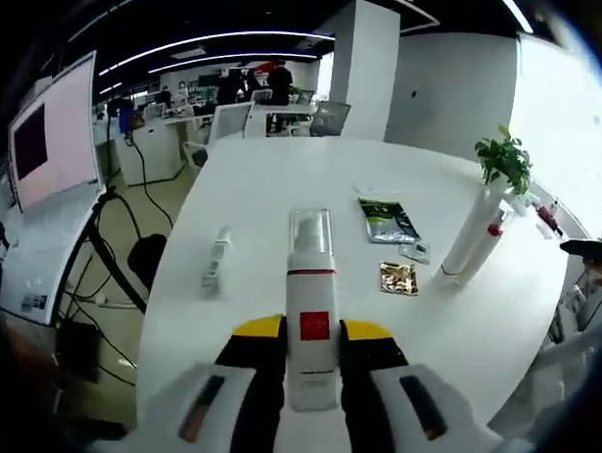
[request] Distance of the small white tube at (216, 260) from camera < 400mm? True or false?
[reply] true
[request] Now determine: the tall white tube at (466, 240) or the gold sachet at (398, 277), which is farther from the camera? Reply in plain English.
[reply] I think the gold sachet.
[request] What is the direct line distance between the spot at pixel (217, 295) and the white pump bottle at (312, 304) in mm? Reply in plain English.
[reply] approx 210mm
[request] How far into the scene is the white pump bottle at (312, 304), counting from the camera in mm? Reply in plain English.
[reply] 103mm.
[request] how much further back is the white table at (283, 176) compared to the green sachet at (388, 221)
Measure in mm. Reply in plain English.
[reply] My estimate is 153mm.
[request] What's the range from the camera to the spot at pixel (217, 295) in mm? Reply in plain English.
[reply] I'd estimate 264mm.
